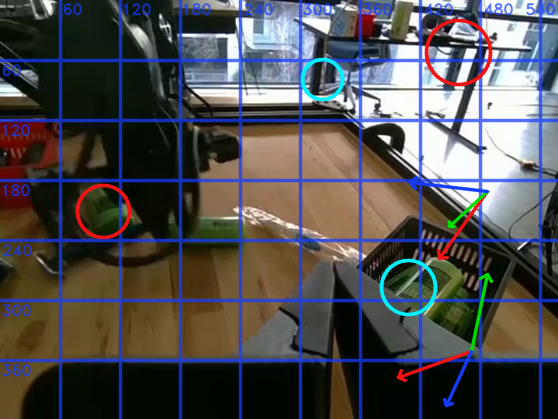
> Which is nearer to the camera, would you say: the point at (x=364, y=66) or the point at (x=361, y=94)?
the point at (x=364, y=66)
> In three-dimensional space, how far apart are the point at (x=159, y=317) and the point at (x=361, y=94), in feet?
approx. 12.1 ft
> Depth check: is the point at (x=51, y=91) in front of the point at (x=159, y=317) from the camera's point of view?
yes
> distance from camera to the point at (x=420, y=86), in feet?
approx. 12.9 ft
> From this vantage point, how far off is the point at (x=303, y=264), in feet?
approx. 1.3 ft
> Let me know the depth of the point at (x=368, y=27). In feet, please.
approx. 7.5 ft
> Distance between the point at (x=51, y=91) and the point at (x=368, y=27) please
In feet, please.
approx. 7.9 ft
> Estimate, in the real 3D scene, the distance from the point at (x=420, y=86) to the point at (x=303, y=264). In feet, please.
approx. 13.4 ft
